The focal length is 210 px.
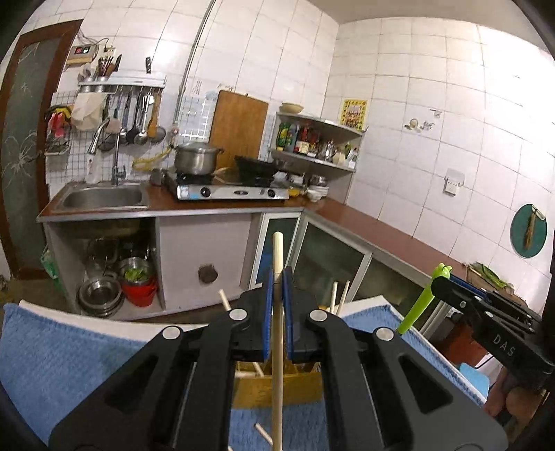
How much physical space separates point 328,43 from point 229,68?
1165mm

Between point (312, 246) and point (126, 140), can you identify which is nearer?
point (126, 140)

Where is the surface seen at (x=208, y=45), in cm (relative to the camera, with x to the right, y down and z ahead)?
(-46.9, -120.2, 104.7)

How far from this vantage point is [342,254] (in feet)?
3.873

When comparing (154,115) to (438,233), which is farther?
(438,233)

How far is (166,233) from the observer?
0.922m

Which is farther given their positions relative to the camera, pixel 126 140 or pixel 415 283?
pixel 126 140

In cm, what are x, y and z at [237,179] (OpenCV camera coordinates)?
(-24.5, -25.7, 129.8)

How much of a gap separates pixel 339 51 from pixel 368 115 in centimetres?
84.9

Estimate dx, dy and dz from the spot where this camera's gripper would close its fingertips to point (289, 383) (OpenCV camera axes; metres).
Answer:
(0.016, 0.167, 0.079)

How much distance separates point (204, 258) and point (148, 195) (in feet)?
1.525

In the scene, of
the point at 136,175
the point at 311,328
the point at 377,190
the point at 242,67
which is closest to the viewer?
the point at 311,328

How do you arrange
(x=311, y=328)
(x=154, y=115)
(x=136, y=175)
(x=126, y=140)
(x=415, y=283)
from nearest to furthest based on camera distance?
1. (x=311, y=328)
2. (x=415, y=283)
3. (x=126, y=140)
4. (x=154, y=115)
5. (x=136, y=175)

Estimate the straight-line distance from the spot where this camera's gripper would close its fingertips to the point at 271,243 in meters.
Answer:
1.218

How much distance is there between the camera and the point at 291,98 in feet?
5.351

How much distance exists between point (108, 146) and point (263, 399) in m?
1.409

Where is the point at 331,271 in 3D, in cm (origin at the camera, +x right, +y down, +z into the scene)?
(33.6, 30.9, 126.0)

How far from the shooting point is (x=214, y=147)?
1.071 m

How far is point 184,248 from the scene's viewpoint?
3.362 feet

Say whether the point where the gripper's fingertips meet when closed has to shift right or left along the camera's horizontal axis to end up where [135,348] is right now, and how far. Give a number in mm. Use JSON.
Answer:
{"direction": "left", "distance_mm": 246}

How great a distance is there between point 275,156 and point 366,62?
125.0 cm

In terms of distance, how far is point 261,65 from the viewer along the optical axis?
1342mm

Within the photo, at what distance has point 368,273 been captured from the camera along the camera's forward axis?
105.6 centimetres

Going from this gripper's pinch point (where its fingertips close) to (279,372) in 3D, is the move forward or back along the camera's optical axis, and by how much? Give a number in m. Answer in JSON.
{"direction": "back", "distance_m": 0.035}

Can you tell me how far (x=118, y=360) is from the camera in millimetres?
227

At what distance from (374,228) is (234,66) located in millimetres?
1501

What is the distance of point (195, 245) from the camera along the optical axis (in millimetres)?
1064
